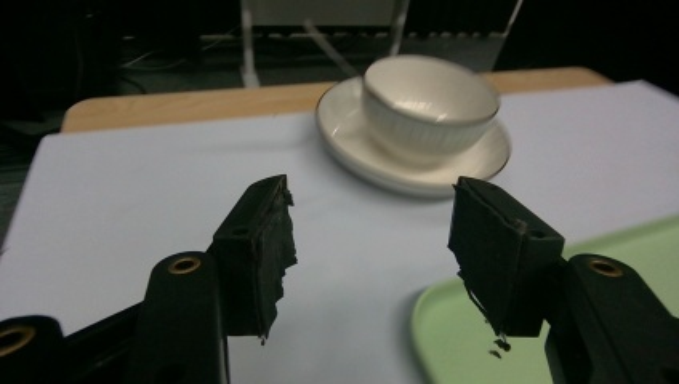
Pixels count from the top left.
The bowl near (x=429, y=100) nearer to the lens than pixel (x=132, y=188)? Format: JSON -> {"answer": false}
I need to know: is pixel (x=228, y=157) over 5in from the camera? Format: JSON -> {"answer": true}
which one closer to camera, pixel (x=306, y=180) or pixel (x=644, y=77)? Format: JSON -> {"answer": "pixel (x=306, y=180)"}
Determine whether pixel (x=308, y=106) or pixel (x=639, y=260) is closer to the camera. Format: JSON -> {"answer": "pixel (x=639, y=260)"}
What depth does the camera see pixel (x=28, y=226) at? (in inches) Format: JSON -> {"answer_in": 9.1}
